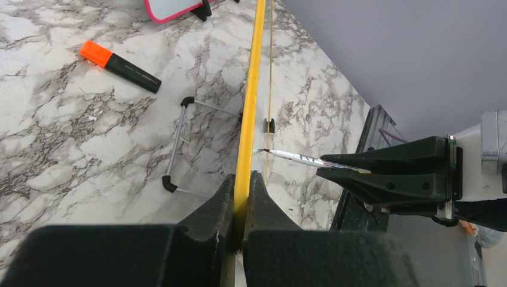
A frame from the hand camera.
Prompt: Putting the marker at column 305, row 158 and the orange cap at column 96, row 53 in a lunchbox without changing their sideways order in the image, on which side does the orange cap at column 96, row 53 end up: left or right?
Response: Left

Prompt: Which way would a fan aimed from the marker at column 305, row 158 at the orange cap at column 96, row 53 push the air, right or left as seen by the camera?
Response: Left

